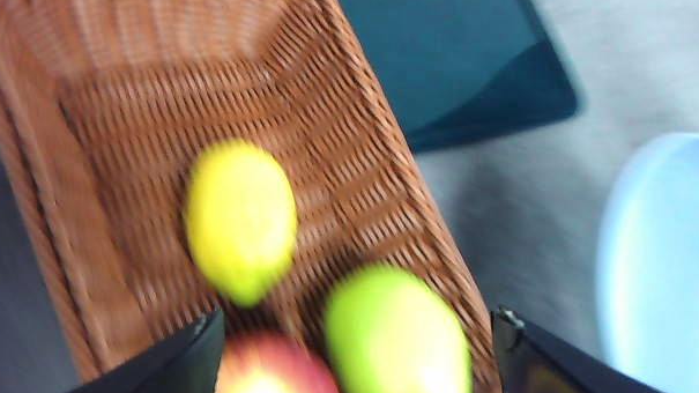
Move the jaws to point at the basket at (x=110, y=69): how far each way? Left: 5.7 inches and up: 1.8 inches.
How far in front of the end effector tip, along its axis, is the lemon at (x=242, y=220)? About 5.2 inches.
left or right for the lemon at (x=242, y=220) Left.
